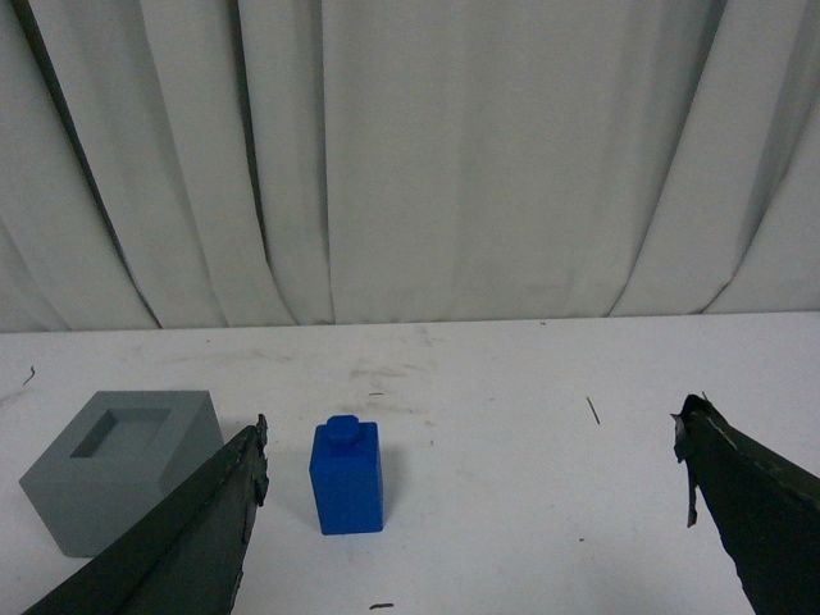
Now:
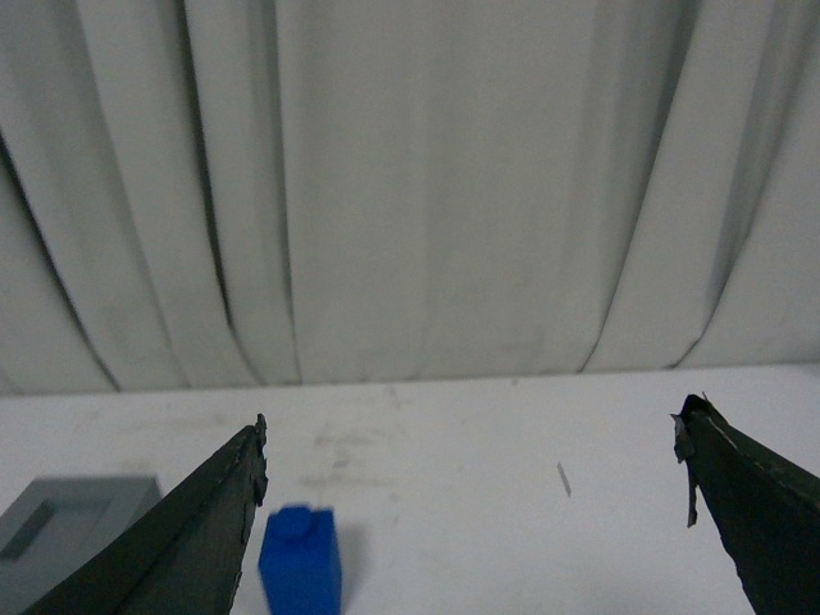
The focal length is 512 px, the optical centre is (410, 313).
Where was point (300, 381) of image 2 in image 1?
[333, 320]
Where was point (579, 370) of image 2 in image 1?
[607, 312]
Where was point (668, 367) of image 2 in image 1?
[695, 312]
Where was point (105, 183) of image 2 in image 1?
[150, 117]
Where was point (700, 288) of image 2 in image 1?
[732, 230]
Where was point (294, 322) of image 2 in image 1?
[329, 259]
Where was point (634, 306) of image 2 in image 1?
[665, 248]
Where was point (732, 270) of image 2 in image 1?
[766, 212]
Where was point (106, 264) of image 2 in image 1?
[151, 199]
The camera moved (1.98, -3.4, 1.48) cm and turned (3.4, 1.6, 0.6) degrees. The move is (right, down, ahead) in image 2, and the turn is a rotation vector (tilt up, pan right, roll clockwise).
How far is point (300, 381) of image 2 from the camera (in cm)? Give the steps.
Same point in image 1: (333, 320)
Lens distortion: small
Without the rotation = (333, 320) rotated by (-3.4, -1.6, -0.6) degrees = (318, 351)
Shift in y = 351 - 381 = -30 px
Pixels from centre = 351 - 313 = 38 px
Depth = (focal length * move down - pixels from centre * move ahead) / shift = (512 * (-3.4) - 38 * 1.48) / (-30) = (-1740.8 - 56.24) / (-30) = -1797.04 / (-30) = 59.9 cm
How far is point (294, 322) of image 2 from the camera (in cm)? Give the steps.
Same point in image 1: (329, 259)
Lens distortion: small
Without the rotation = (329, 259) rotated by (-3.4, -1.6, -0.6) degrees = (314, 290)
Shift in y = 290 - 322 = -32 px
Pixels from centre = 290 - 313 = -23 px
Depth = (focal length * move down - pixels from centre * move ahead) / shift = (512 * (-3.4) - (-23) * 1.48) / (-32) = (-1740.8 - (-34.04)) / (-32) = -1706.76 / (-32) = 53.3 cm
